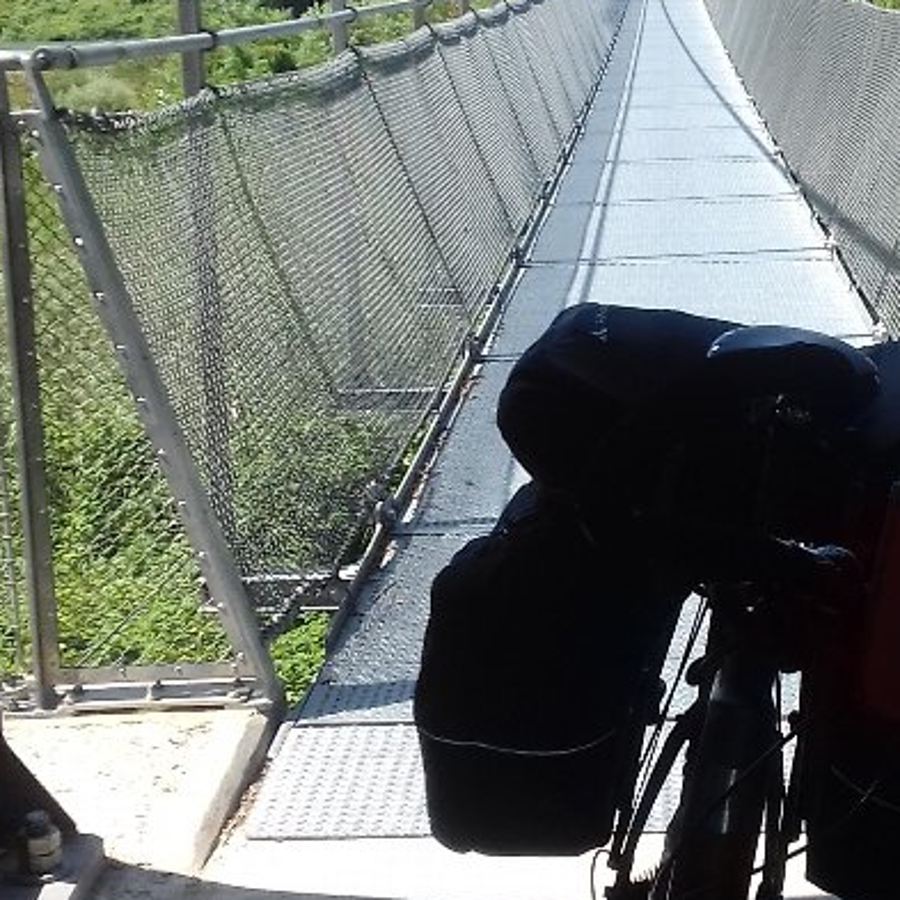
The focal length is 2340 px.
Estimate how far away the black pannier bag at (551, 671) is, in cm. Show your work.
Edge pixels: (556, 503), (458, 853)
Physical size ≈ 22.2 cm
Apparent size = √((556 - 458)² + (853 - 503)²) = 363 px
Distance = focal length · physical size / apparent size = 2340 · 22.2 / 363 = 143.1 cm
